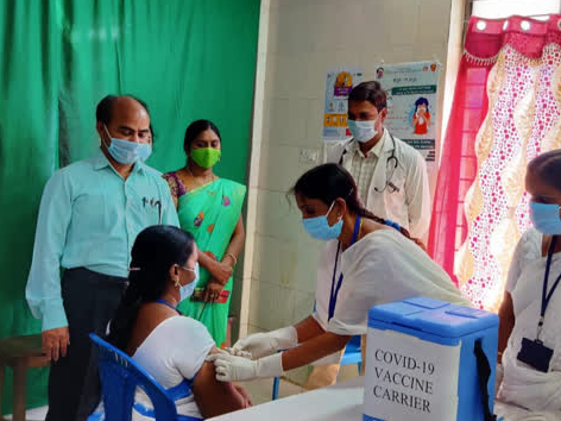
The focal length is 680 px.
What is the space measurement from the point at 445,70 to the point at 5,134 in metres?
2.15

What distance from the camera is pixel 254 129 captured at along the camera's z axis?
4347mm

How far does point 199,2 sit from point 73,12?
753 mm

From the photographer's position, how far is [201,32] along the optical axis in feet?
13.2

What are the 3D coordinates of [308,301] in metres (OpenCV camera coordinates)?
(0.17, 0.54, 4.09)

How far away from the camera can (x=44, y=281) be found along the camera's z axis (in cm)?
247

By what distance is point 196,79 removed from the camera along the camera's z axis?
4006 mm

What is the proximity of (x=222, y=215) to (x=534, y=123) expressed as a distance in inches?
60.9

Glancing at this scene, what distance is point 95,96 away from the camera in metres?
3.60

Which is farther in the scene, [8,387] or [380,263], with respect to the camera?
[8,387]

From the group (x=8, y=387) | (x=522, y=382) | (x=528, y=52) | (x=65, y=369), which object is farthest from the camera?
(x=8, y=387)

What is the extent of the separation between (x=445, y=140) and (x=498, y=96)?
354 mm

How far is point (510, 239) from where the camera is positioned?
302cm

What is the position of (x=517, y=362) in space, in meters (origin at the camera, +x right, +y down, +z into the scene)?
(0.55, 0.35, 1.56)

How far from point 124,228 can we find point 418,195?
1.35 m

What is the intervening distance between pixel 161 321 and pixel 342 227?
1.85 feet

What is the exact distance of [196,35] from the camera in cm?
399

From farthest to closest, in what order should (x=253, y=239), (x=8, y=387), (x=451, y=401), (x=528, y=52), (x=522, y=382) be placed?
(x=253, y=239) → (x=8, y=387) → (x=528, y=52) → (x=522, y=382) → (x=451, y=401)

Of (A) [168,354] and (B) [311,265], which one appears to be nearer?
(A) [168,354]

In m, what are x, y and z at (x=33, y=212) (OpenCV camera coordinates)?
(-1.19, 0.01, 3.45)

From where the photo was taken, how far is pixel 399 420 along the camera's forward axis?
1.26 meters

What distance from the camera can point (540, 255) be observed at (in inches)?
69.0

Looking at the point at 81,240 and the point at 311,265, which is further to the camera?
the point at 311,265
